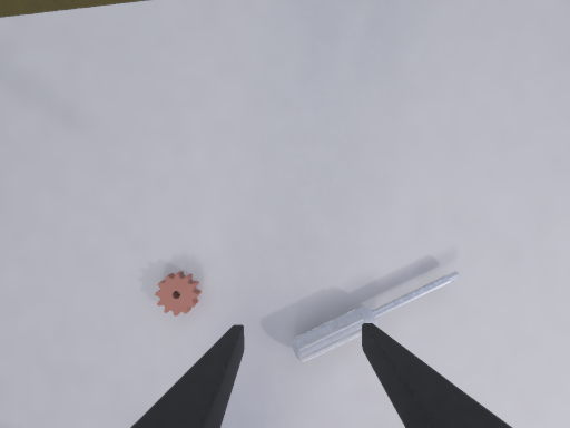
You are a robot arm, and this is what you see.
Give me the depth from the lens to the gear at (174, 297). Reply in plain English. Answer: Somewhere near 23.1 cm.
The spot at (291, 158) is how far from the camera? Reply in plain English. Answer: I'd say 23.8 cm.
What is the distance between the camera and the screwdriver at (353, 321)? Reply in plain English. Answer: Its depth is about 22.1 cm.
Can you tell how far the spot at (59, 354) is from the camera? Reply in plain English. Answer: 24.0 cm, roughly.
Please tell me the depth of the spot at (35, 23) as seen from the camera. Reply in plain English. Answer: About 23.7 cm from the camera.
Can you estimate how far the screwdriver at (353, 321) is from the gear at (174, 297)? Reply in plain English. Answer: Somewhere around 15.4 cm.
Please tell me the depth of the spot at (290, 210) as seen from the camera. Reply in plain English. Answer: The spot at (290, 210) sits about 23.9 cm away.
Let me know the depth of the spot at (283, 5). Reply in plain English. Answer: It's 23.7 cm away.
